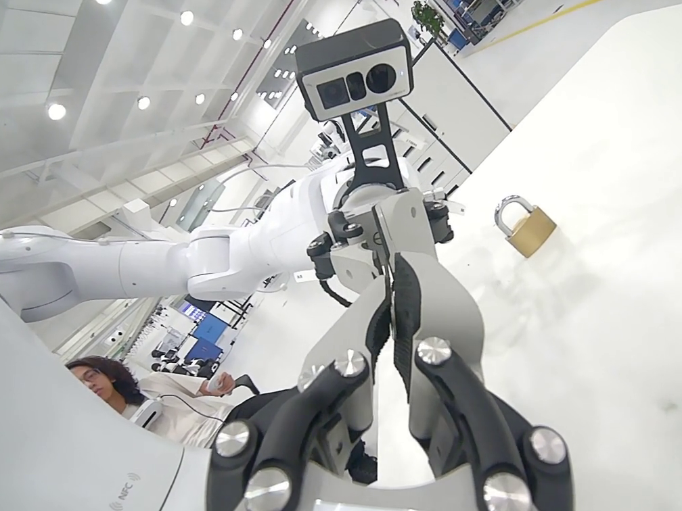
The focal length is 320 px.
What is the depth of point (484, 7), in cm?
498.4
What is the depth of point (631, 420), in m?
0.177
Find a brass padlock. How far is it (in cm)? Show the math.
Position in the image: (529, 234)
Edge pixels: (507, 237), (537, 207)
Size in the image = √((537 − 507)² + (237 − 207)²) = 42 px
True size ≈ 4.0 cm
Depth = focal length × true size ÷ size in the image = 320 × 4.0 ÷ 42 = 30.5 cm
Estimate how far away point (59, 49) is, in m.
2.809
